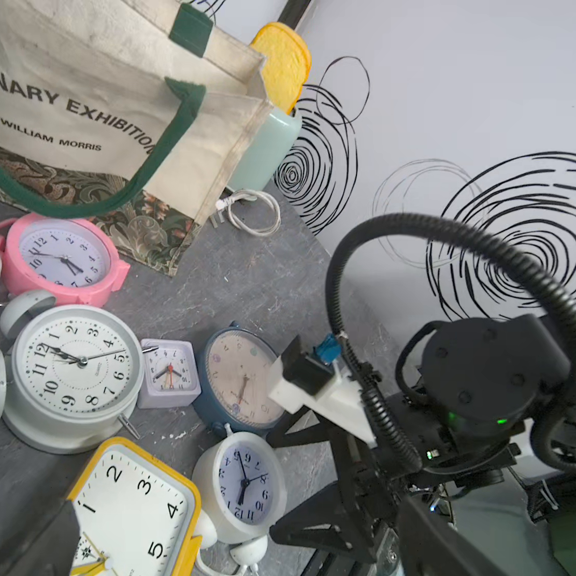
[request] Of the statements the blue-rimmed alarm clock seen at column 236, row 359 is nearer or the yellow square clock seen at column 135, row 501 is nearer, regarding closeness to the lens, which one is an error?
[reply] The blue-rimmed alarm clock is nearer
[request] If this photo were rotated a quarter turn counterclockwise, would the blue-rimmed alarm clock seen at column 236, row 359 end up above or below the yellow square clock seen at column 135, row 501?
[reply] Above
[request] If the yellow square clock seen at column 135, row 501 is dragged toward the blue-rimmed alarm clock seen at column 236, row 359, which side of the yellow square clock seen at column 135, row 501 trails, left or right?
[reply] Left
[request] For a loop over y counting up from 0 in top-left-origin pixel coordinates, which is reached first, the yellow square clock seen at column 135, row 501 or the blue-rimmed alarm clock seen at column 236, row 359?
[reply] The blue-rimmed alarm clock
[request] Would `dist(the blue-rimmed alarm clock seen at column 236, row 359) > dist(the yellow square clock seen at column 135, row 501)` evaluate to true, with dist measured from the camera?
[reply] Yes
